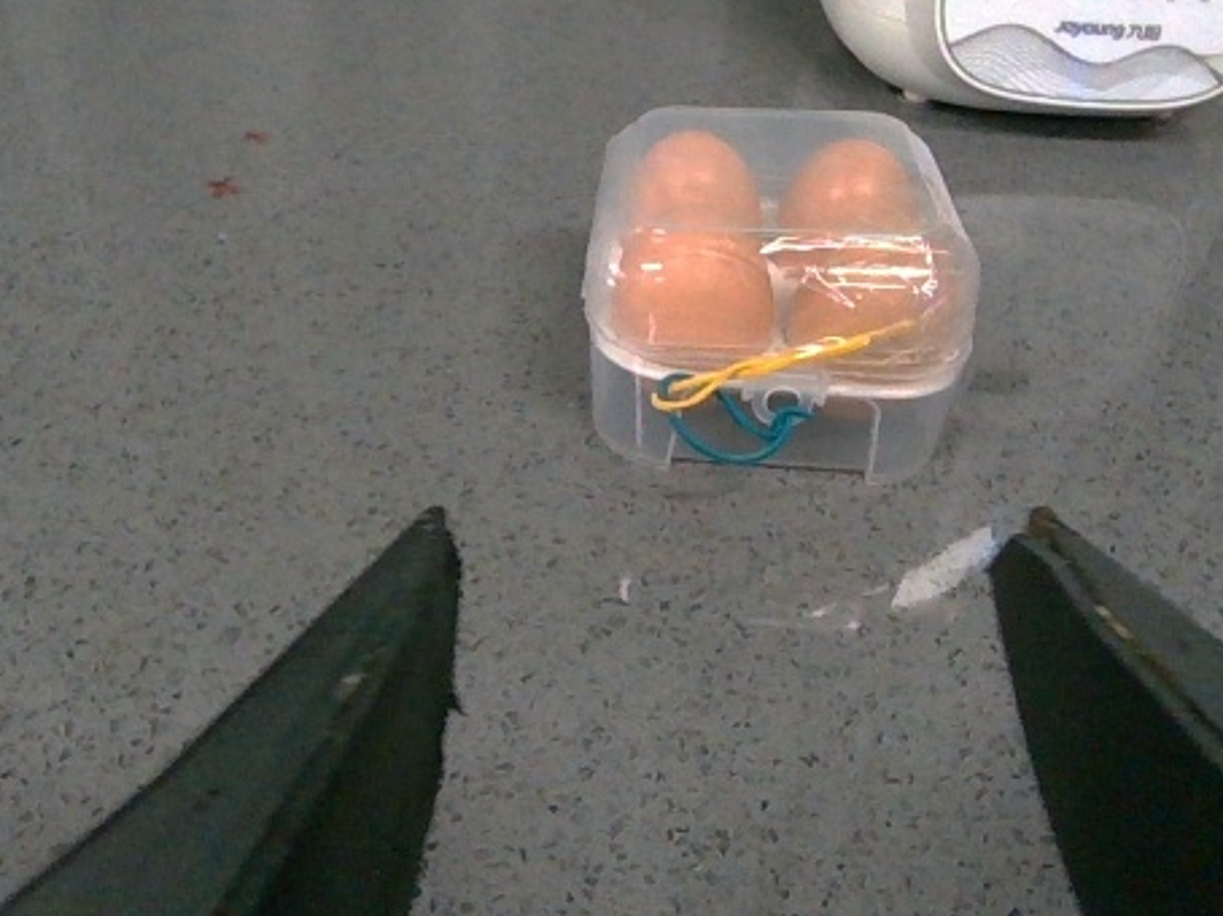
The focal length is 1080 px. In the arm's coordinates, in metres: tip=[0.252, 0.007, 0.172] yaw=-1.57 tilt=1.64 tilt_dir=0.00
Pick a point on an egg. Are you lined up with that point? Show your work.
Egg: at (688, 286)
Going straight down, the gripper lands: below the image
Error right in the image ≈ 0.008 m
Error up in the image ≈ 0.156 m
Image right, in the arm's axes = (cos(yaw), sin(yaw)) = (cos(-1.57), sin(-1.57)) = (0.001, -1.000)
Image up, in the arm's axes = (-sin(yaw), cos(yaw)) = (1.000, 0.001)
Move = error right * image right + error up * image up = 0.008 * (0.001, -1.000) + 0.156 * (1.000, 0.001) = (0.156, -0.008) m
Goal = tip + move = (0.252, 0.007) + (0.156, -0.008) = (0.408, -0.001) m
Length of the move = sqrt(0.156^2 + (-0.008)^2) = 0.156 m
Lined up (within 0.02 m)? 0.156 >= 0.02, so no
